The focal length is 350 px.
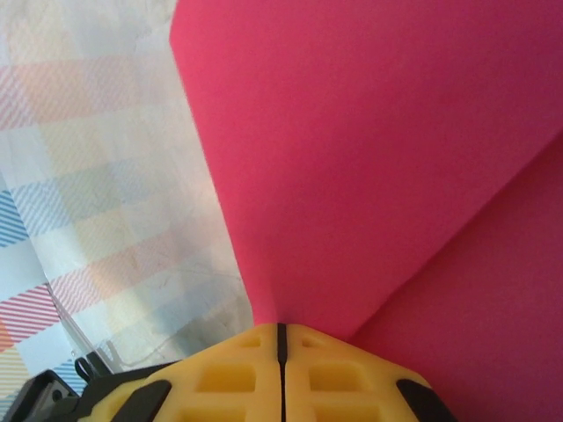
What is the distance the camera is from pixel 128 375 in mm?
133

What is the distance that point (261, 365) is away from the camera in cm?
6.9

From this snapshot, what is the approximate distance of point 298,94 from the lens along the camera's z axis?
63 millimetres

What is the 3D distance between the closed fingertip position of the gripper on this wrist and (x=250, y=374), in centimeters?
2.4

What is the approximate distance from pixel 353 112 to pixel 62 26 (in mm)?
151

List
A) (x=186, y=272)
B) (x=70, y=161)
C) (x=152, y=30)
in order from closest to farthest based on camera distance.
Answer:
(x=152, y=30) → (x=186, y=272) → (x=70, y=161)

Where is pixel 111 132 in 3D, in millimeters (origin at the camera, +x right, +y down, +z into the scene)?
(-72, -35, 150)

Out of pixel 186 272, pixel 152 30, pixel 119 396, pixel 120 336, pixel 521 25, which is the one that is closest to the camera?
pixel 521 25

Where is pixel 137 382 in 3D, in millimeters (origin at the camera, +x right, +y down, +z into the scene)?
(-52, 63, 127)

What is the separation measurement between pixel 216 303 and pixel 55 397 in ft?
0.284

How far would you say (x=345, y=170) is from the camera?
0.062 m

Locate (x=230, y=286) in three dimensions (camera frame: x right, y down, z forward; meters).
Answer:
(-0.017, 0.026, 0.123)

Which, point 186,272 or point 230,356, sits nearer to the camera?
point 230,356

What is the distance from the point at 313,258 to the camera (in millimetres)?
74

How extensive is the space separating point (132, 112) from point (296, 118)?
0.088 meters

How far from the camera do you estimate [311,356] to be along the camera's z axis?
0.235 feet

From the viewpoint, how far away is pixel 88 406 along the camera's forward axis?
0.119m

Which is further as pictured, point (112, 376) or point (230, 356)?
point (112, 376)

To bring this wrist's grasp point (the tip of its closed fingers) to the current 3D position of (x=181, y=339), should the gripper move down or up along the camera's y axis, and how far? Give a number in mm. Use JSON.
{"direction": "down", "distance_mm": 33}

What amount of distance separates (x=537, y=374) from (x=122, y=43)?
0.454 feet

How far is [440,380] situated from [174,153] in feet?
0.323

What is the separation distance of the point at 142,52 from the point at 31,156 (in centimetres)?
24.9

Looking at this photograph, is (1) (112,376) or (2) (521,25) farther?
(1) (112,376)

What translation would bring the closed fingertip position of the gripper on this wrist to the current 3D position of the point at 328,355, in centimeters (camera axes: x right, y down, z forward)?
(0.9, -0.5, -2.1)

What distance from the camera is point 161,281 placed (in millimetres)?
172

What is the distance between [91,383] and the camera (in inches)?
5.16

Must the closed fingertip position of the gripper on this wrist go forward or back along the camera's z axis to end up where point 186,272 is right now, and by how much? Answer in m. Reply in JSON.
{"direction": "forward", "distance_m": 0.054}
